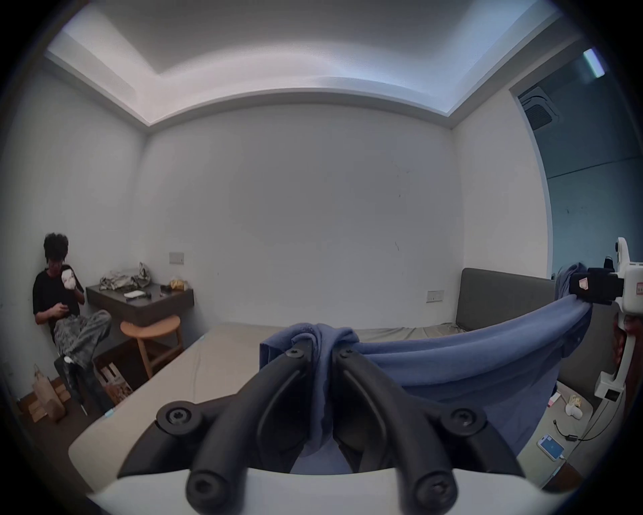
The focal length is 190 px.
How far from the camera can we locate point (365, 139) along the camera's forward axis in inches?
51.98

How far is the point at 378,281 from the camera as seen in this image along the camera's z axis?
137.1 cm

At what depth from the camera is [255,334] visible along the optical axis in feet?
3.972

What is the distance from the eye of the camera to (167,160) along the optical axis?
1.282 m

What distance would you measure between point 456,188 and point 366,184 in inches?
34.41

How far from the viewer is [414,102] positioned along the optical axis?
117.5cm

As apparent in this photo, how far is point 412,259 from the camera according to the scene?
1.370m

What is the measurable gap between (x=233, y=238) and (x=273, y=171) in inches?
23.33

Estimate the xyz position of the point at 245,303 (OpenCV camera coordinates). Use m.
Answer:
(-0.581, 0.350, 1.360)

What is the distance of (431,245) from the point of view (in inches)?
53.89

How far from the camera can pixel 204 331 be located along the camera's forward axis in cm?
136.7

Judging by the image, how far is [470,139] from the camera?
111.9 cm

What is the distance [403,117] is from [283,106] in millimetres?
1073

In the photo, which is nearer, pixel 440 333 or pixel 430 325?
pixel 440 333

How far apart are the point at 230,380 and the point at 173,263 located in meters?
1.197

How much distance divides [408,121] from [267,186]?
54.35 inches

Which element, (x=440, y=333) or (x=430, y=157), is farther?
(x=430, y=157)

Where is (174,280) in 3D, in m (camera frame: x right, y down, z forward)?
(-1.187, 0.177, 1.237)

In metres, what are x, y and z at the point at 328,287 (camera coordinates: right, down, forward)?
(0.047, 0.209, 1.365)

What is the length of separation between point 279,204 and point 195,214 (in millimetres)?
733
